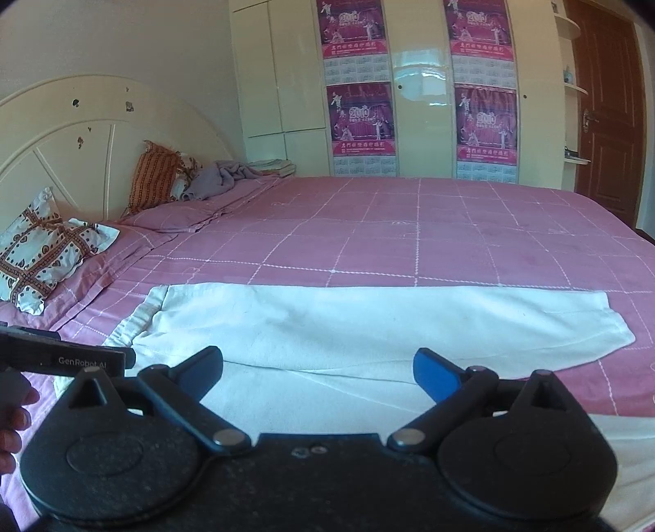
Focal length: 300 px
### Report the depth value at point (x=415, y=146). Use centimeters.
roughly 167.5 cm

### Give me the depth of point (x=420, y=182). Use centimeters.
roughly 118.4 cm

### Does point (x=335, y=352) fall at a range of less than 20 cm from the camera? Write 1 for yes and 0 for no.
0

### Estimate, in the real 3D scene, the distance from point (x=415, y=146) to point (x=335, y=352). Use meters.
roughly 1.671 m

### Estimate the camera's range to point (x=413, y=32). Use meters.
roughly 1.290 m

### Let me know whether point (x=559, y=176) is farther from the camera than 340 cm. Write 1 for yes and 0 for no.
0

